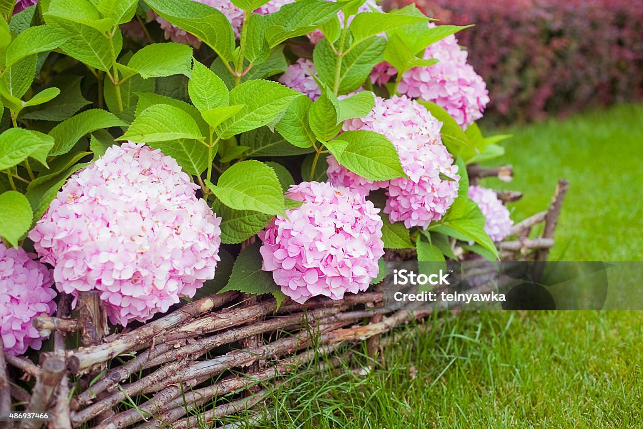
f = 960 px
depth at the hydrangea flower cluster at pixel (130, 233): 0.978 metres.
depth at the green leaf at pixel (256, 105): 1.074 metres.
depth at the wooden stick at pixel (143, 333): 1.028 metres.
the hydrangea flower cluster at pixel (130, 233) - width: 0.186 metres.
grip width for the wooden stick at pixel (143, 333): 0.021 metres.
